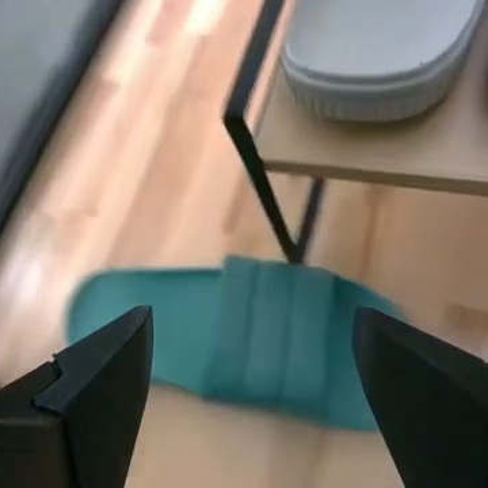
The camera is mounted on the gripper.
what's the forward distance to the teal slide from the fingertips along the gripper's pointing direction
About 15.5 centimeters, forward only.

